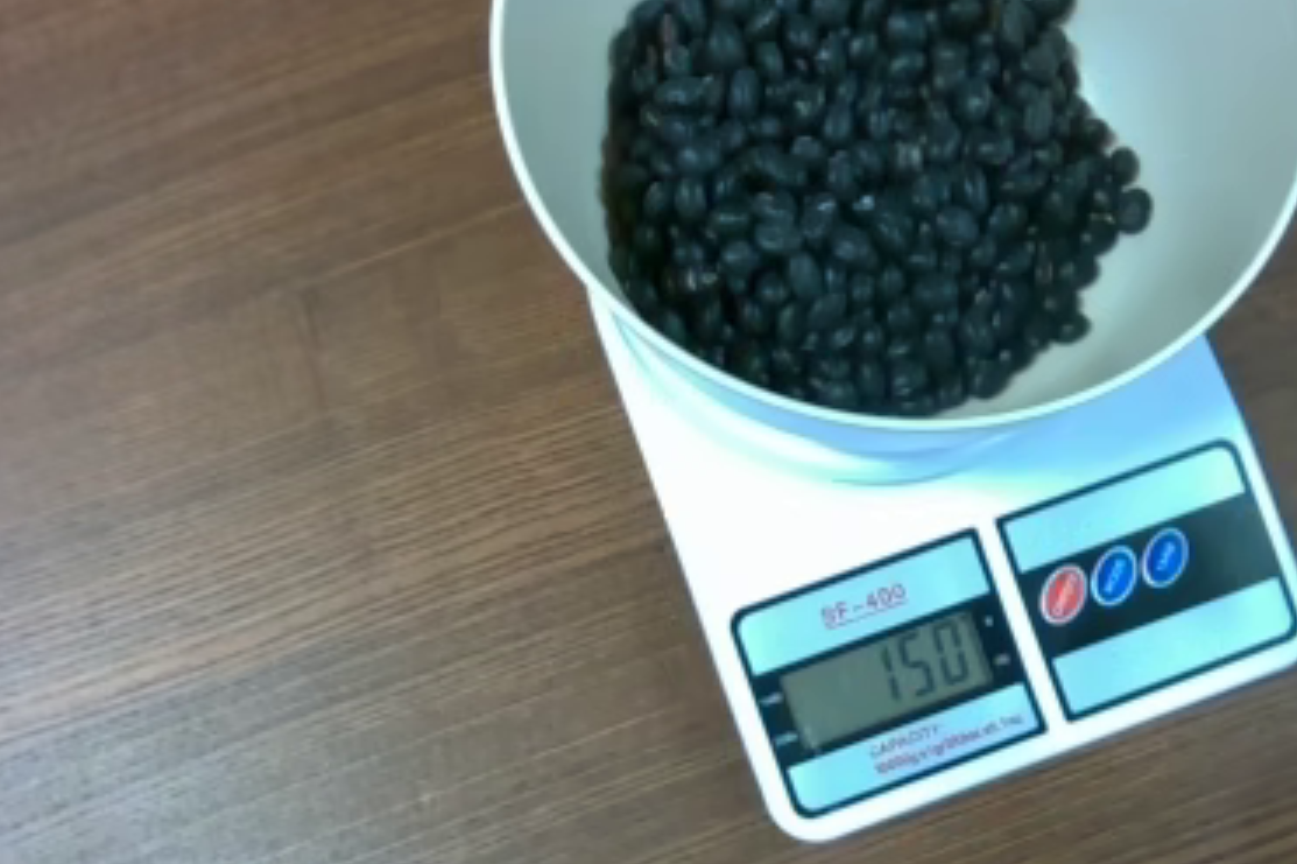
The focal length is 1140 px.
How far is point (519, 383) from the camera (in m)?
0.320
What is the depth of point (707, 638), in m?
0.286
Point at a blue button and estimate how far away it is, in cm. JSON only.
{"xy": [1169, 550], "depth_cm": 29.5}
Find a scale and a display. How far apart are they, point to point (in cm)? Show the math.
Scale: pixel (966, 617), depth ≈ 29.1 cm
Display: pixel (851, 694), depth ≈ 28.8 cm
Gap in the image plane ≈ 3.5 cm
Depth gap = 29.1 − 28.8 = 0.3 cm
Straight-line distance = √(gap in the image plane² + depth gap²) = √(3.5² + 0.3²) = 3.5 cm
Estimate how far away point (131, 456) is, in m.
0.314
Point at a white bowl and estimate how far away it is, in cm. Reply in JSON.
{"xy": [1190, 29], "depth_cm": 26.2}
